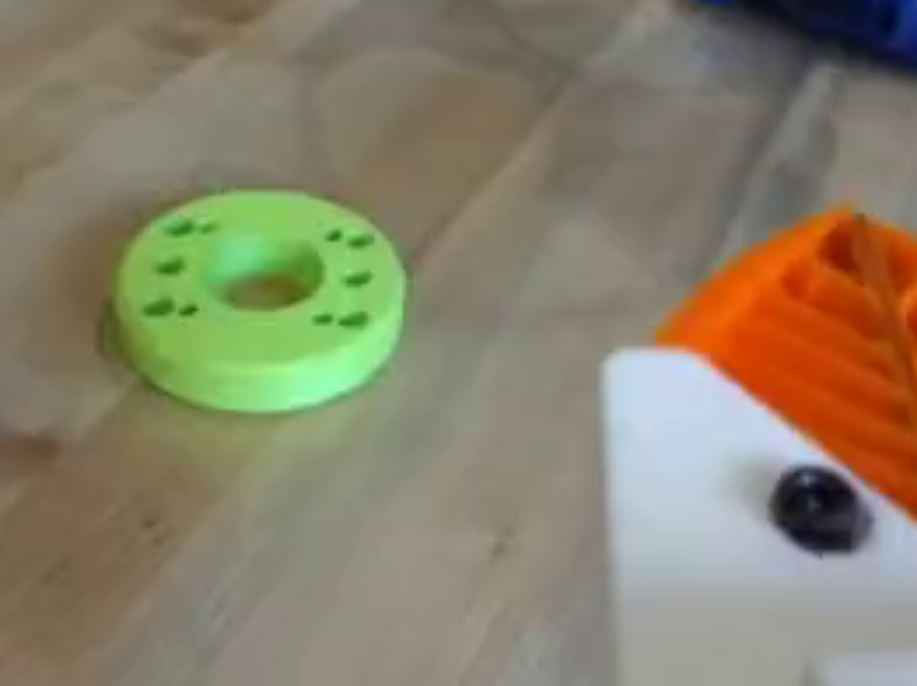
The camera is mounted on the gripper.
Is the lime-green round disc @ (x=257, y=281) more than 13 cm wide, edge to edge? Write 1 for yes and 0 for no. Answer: 0
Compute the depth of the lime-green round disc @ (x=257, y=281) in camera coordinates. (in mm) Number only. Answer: 417
